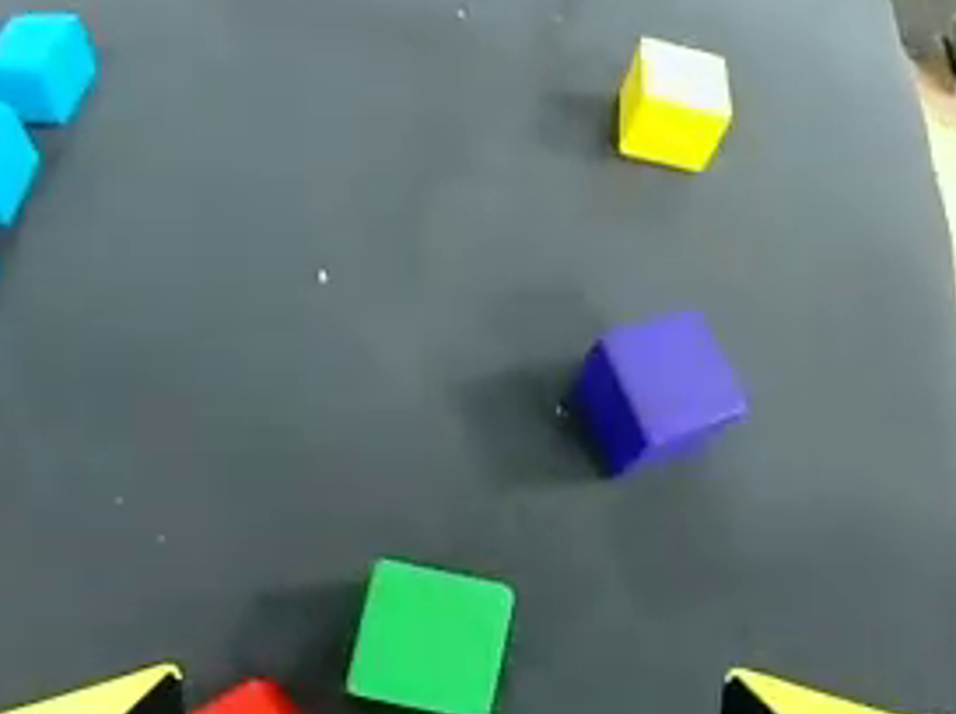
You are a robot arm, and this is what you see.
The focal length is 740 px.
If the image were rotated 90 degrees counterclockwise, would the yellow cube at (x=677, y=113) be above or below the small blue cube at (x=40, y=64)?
above
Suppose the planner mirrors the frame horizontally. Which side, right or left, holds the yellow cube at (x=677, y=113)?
left
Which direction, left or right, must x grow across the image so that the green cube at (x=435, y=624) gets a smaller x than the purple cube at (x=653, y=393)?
right
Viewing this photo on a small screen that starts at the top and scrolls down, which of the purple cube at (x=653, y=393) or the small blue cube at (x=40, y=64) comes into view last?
the purple cube
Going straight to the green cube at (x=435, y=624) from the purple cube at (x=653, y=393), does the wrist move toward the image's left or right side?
left
